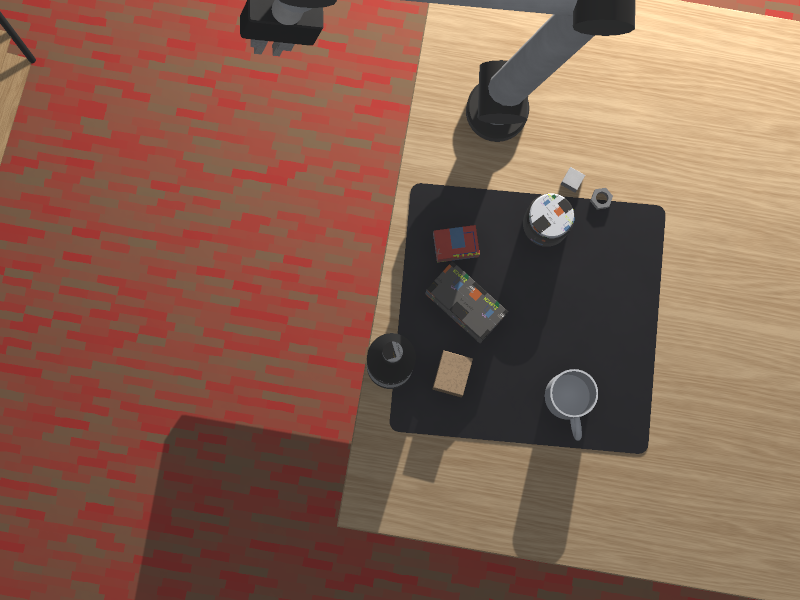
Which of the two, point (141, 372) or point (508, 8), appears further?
point (141, 372)

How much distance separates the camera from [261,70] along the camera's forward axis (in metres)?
3.728

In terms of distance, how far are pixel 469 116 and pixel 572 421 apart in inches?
21.01

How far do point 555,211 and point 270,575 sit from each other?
3.657ft

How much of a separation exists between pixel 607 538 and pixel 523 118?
70.2 centimetres

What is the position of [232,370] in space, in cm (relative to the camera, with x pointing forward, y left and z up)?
(365.9, 34.1, -14.4)

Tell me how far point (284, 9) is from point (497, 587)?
60.17 inches

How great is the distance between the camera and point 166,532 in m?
3.621

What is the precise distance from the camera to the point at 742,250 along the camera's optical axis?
3011 millimetres

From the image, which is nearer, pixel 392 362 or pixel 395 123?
pixel 392 362

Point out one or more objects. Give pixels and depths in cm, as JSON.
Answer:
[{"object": "nut", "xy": [606, 194], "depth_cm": 300.3}, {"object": "bottle", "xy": [390, 360], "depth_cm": 267.5}]

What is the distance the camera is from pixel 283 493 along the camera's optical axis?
363.5cm

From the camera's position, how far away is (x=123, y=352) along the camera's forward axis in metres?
3.659

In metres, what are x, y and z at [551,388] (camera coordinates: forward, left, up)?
(2.887, -0.243, -0.142)

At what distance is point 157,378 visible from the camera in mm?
3654

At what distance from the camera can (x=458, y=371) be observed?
2.921m

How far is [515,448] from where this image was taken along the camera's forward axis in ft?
9.737

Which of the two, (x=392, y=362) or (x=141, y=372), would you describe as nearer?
(x=392, y=362)
